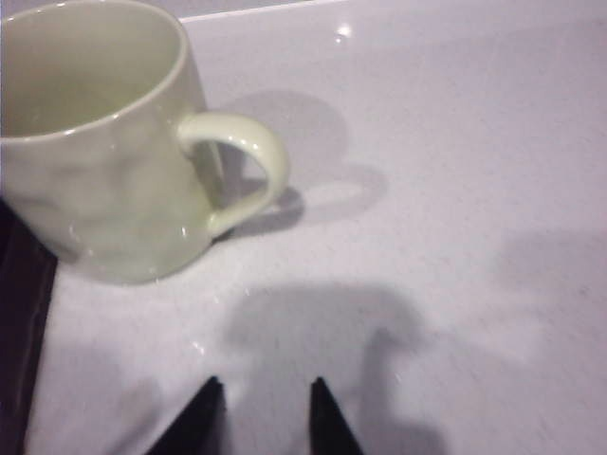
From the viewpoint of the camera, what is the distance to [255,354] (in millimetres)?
177

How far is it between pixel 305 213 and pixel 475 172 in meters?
0.10

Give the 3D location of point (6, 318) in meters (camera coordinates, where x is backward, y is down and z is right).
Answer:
(-0.186, 0.040, -0.130)

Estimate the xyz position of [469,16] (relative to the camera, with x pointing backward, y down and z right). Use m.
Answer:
(-0.340, -0.165, 0.126)

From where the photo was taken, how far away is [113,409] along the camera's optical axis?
6.53 inches

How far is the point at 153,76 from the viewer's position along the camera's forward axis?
19.9 centimetres

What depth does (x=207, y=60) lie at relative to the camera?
316mm

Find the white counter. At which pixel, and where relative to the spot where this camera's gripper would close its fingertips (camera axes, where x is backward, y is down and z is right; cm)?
[455, 190], offset (-13.4, -5.6, 8.7)

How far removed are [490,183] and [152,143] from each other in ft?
0.57

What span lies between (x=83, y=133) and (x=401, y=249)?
5.57 inches

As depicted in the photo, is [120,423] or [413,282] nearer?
[120,423]

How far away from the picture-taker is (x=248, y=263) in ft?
0.67

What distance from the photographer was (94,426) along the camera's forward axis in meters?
0.16

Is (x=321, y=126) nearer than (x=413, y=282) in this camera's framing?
No

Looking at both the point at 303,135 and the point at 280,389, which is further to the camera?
the point at 303,135

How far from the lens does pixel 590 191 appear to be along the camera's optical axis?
0.23 m

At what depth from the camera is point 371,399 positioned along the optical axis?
165 mm

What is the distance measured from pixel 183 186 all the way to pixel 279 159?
0.04 meters
